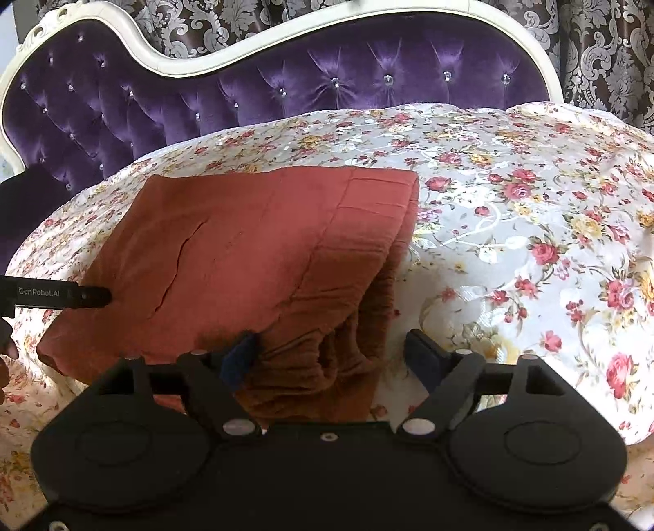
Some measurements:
What is the depth value of the spot at (408, 505) (metres)? Use a full sentence.
Along the camera's viewing axis, the spot at (408, 505) is 0.036 meters out.
I want the one farther from the camera, the spot at (390, 45) or the spot at (362, 359). Use a full sentence.
Of the spot at (390, 45) and the spot at (362, 359), the one with the larger depth is the spot at (390, 45).
Can you tell how far the spot at (257, 130) is from the camera (metres)? Use a full sentence.
The depth at the spot at (257, 130) is 0.465 meters.
Q: distance between the spot at (390, 45) and the spot at (195, 49) (metres)? Use a full sentence.
The spot at (390, 45) and the spot at (195, 49) sit about 0.440 meters from each other.
which is deeper the spot at (195, 49) or the spot at (461, 30)
Use a full sentence.
Of the spot at (195, 49) and the spot at (461, 30), the more remote from the camera is the spot at (195, 49).
Can you tell how far the spot at (322, 85) is from the camera (metres)? Use a full sentence.
From the viewpoint of this photo, the spot at (322, 85) is 0.456 meters away.
